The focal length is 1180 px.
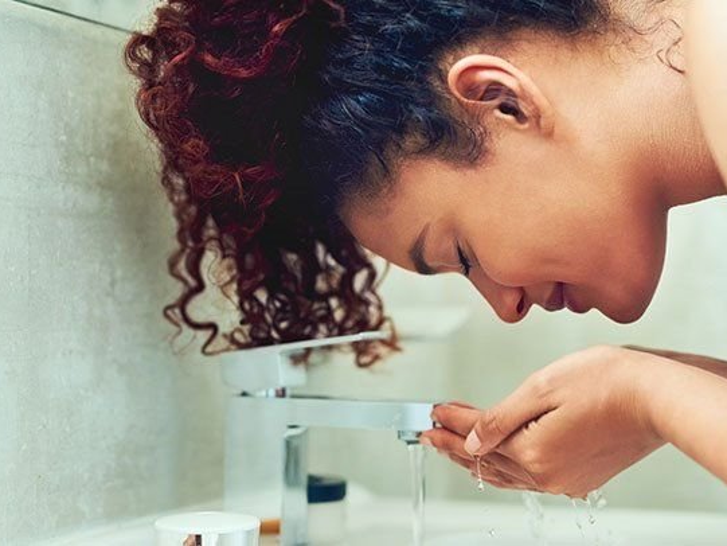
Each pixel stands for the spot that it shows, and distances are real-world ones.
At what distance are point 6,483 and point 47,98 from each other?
33 cm

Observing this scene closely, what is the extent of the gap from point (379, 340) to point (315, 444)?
0.74 feet

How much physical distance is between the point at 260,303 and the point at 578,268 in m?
0.40

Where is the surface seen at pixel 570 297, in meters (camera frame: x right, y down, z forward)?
(0.18, 0.02, 1.04)

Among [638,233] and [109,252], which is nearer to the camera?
[638,233]

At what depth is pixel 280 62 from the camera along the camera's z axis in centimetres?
95

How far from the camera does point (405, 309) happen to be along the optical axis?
150 centimetres

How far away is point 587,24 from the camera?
889mm

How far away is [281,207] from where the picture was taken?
3.70ft

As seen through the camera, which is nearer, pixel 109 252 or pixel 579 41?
pixel 579 41

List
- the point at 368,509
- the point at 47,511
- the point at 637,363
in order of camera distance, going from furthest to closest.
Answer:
the point at 368,509
the point at 47,511
the point at 637,363

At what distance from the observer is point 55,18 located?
106 centimetres

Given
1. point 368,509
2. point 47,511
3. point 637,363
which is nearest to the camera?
point 637,363

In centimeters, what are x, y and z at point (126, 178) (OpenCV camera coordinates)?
(-23, -9, 116)

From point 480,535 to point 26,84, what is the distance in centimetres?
65

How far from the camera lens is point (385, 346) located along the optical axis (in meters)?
1.39

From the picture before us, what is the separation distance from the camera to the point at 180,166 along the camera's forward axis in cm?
103

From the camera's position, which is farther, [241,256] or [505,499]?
[505,499]

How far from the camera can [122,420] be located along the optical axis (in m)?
1.16

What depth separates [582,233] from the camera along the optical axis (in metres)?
0.95

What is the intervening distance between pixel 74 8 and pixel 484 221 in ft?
1.42

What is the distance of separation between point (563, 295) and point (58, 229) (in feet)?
1.49

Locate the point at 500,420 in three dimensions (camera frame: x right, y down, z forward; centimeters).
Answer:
(11, 12, 96)
